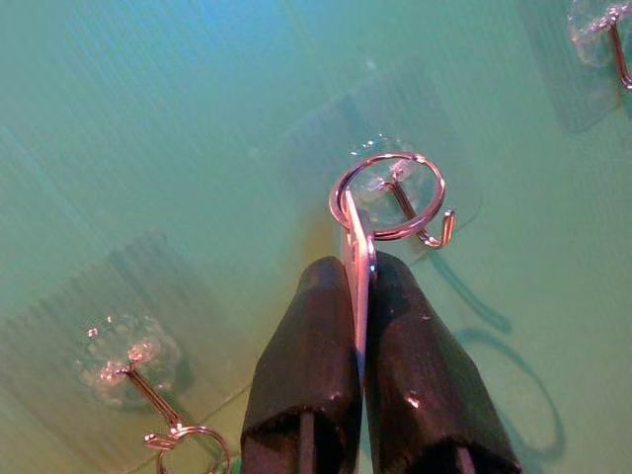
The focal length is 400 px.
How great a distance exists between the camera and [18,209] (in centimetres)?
9.8

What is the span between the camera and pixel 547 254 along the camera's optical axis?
14.7 centimetres

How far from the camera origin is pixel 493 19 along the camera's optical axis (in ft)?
0.410

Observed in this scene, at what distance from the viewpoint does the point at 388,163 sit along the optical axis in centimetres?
12.3

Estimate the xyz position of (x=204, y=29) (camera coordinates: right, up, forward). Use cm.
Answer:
(-2.9, 5.4, 10.3)

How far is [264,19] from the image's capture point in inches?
4.19

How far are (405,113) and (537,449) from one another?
5.71 inches

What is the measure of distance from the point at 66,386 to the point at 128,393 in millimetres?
16

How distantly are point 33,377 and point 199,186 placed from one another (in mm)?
67

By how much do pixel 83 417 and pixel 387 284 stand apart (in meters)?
0.094

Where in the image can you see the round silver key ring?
[386, 195]

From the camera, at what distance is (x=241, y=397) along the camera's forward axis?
0.125 metres

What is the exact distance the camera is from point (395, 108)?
0.395 feet

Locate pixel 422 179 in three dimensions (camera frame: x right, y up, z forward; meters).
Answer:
(0.033, 0.018, 0.127)

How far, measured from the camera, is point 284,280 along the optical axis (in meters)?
0.121
